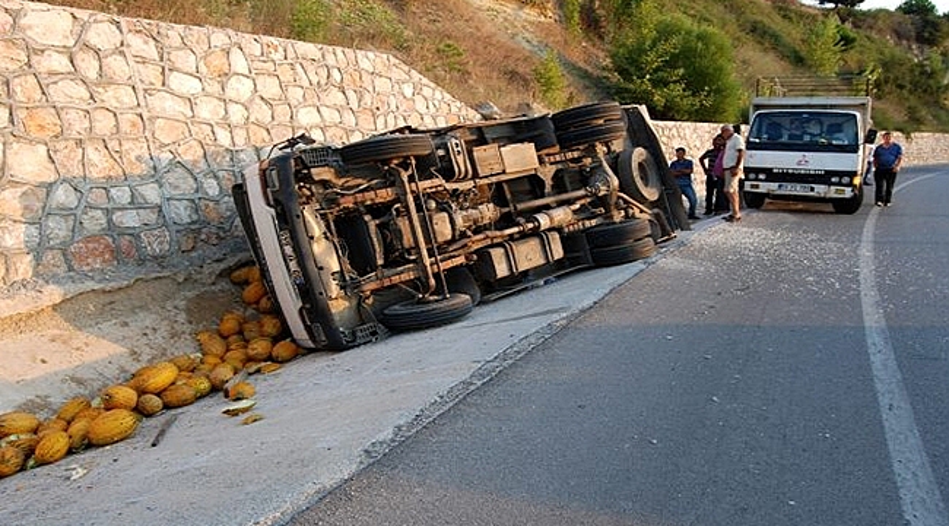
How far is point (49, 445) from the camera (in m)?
4.566
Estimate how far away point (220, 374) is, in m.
5.951
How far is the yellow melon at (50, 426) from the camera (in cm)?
499.8
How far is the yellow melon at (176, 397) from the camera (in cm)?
562.5
